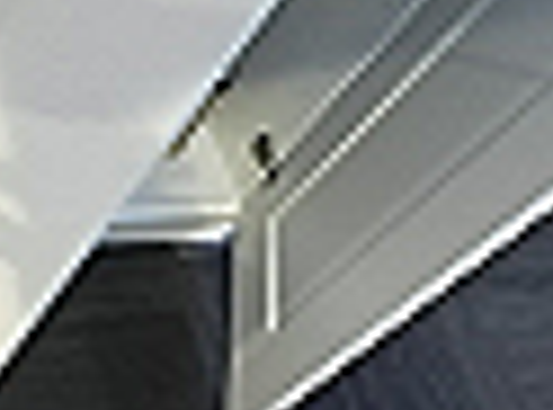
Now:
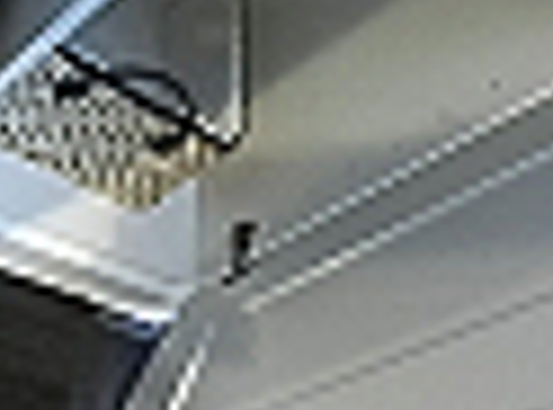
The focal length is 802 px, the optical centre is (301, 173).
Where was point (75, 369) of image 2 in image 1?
[182, 296]
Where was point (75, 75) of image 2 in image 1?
hidden
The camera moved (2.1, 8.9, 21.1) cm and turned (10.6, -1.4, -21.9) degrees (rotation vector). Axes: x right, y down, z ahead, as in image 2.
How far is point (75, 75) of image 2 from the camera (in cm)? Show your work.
In image 1: hidden, so can't triangulate
Depth by eye ≈ 88.2 cm
